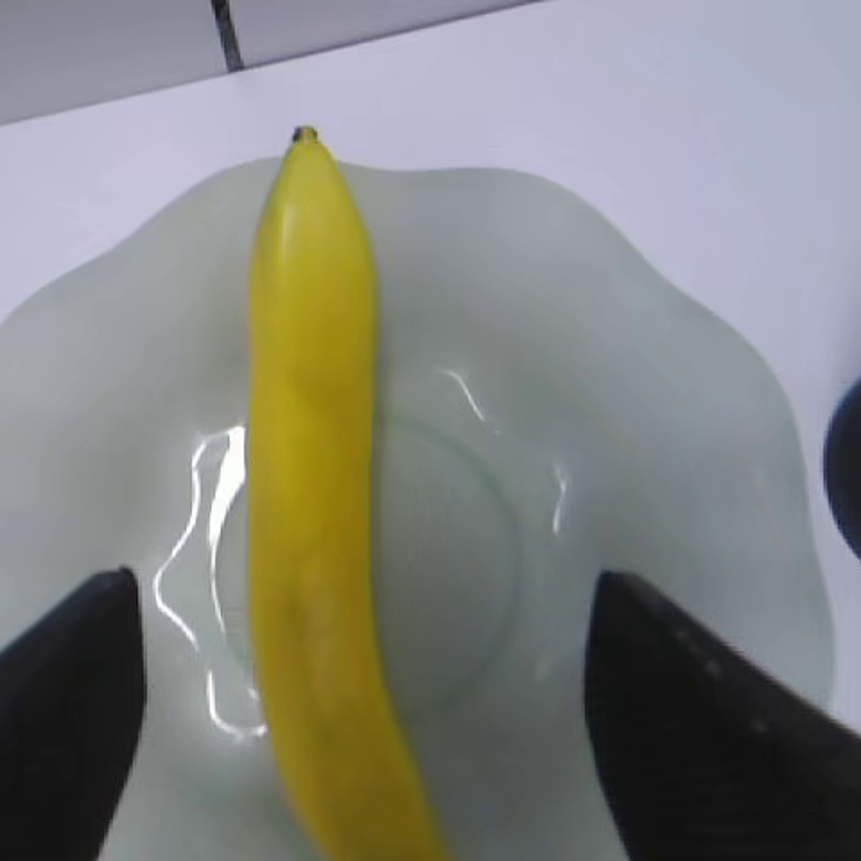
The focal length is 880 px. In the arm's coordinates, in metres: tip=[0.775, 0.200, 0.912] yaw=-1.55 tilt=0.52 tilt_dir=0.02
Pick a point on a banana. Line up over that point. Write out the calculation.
Banana: pixel (352, 781)
Going straight down, the gripper lands at: (355, 603)
Gap right in the image: about 0.000 m
Gap up in the image: about -0.040 m
Image right, in the arm's axes = (cos(yaw), sin(yaw)) = (cos(-1.55), sin(-1.55)) = (0.021, -1.000)
Image up, in the arm's axes = (-sin(yaw), cos(yaw)) = (1.000, 0.021)
Move = gap right * image right + gap up * image up = 0.000 * (0.021, -1.000) + (-0.040) * (1.000, 0.021) = (-0.040, -0.001) m
Target = tip + move = (0.775, 0.200) + (-0.040, -0.001) = (0.735, 0.199) m
Distance to move = sqrt((-0.040)^2 + (-0.001)^2) = 0.040 m
Lined up already (within 0.02 m)? 0.040 >= 0.02, so no
